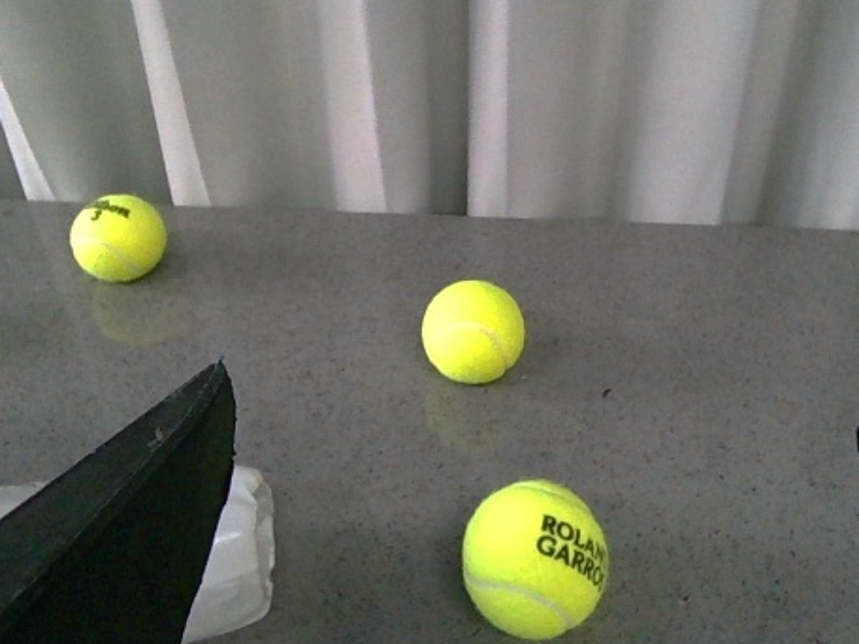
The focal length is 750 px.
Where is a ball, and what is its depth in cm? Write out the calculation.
Location: (537, 560)
Edge pixels: (464, 560), (607, 560)
Apparent size = 607 - 464 = 143 px
True size ≈ 6.6 cm
Depth = focal length × true size / apparent size = 750 × 6.6 / 143 = 34.6 cm
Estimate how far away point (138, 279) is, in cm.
62.1
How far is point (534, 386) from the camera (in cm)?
50.7
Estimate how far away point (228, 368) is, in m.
0.524
